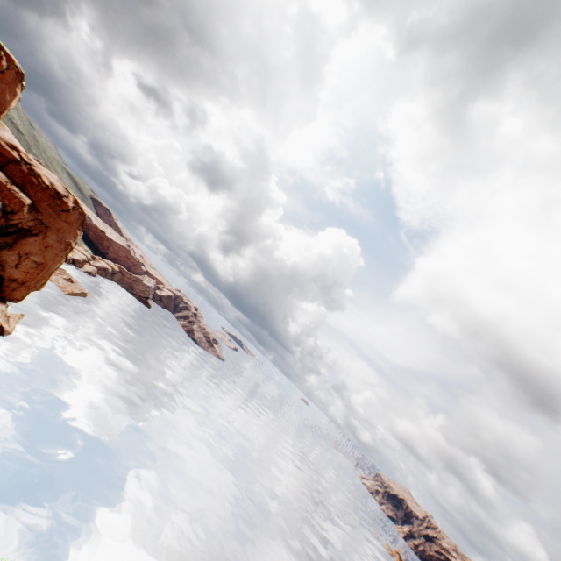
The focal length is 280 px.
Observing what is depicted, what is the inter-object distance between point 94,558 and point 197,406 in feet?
157

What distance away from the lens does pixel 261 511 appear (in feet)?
175

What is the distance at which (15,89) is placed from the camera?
38.7 meters

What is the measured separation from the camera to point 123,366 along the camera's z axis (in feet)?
192

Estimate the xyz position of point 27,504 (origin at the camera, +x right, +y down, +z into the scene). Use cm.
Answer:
(-2185, 1935, 2423)

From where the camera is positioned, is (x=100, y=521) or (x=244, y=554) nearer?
(x=100, y=521)

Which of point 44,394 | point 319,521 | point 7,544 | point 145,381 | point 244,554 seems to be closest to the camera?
point 7,544

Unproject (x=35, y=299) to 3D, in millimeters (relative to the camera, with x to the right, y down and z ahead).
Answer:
(-46783, 3599, 53562)

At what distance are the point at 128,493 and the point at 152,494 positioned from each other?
12.3ft

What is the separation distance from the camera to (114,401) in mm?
46219

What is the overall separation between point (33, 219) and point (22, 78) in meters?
19.1

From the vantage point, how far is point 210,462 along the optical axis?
53.8 meters

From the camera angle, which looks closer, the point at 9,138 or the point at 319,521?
the point at 9,138

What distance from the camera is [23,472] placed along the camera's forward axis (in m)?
26.1

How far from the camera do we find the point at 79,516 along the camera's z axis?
2670cm

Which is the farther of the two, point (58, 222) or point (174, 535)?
point (58, 222)

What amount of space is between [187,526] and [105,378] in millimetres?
27514

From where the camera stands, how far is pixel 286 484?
2933 inches

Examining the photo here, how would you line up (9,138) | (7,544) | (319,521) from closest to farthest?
(7,544) < (9,138) < (319,521)

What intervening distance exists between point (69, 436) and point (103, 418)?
7343 mm

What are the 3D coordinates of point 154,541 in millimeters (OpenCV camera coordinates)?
(-13740, 28486, 30641)

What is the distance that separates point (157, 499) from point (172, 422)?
1973 cm

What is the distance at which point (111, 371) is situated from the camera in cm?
5341
